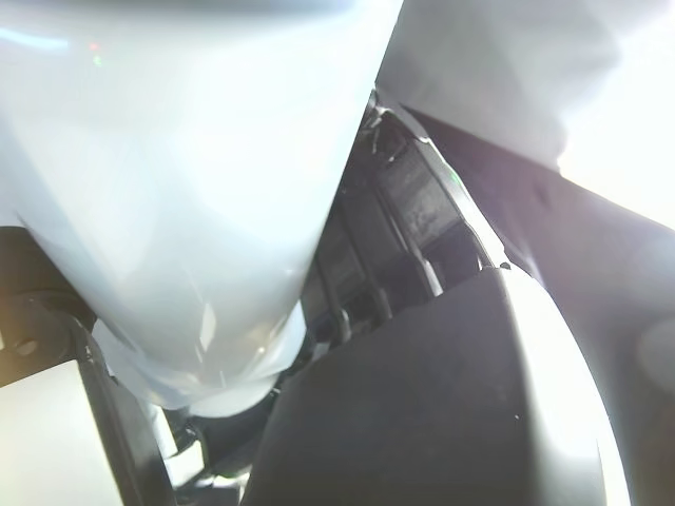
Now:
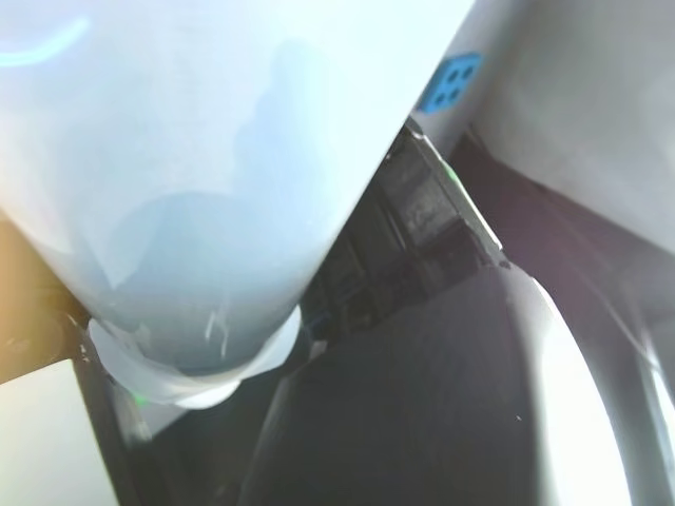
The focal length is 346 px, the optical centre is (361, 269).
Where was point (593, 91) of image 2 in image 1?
[438, 14]
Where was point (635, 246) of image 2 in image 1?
[497, 160]
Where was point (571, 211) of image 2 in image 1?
[443, 139]
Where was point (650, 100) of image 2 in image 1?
[483, 16]
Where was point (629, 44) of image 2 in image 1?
out of view
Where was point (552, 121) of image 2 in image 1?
[412, 51]
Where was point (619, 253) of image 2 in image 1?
[486, 170]
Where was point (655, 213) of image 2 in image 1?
[507, 125]
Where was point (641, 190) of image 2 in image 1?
[492, 105]
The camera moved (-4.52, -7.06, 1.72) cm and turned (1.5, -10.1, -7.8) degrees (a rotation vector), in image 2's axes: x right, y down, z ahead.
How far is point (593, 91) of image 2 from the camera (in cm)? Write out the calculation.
Match in image 1: (438, 14)
Lens distortion: small
With the camera's turn undone = (438, 14) rotated by (-1.5, 10.1, 7.8) degrees = (539, 29)
Parallax in y = 29 − 91 = -62 px
Pixels from centre = 29 − 269 = -240 px
Depth = (focal length × move down − pixels from centre × move ahead) / parallax = (346 × (-7.06) − (-240) × 1.72) / (-62) = (-2442.76 − (-412.8)) / (-62) = -2029.96 / (-62) = 32.7 cm
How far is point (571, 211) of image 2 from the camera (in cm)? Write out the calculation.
Match in image 1: (443, 139)
Lens distortion: small
With the camera's turn undone = (443, 139) rotated by (-1.5, 10.1, 7.8) degrees = (527, 158)
Parallax in y = 158 − 211 = -53 px
Pixels from centre = 158 − 269 = -111 px
Depth = (focal length × move down − pixels from centre × move ahead) / parallax = (346 × (-7.06) − (-111) × 1.72) / (-53) = (-2442.76 − (-190.92)) / (-53) = -2251.84 / (-53) = 42.5 cm
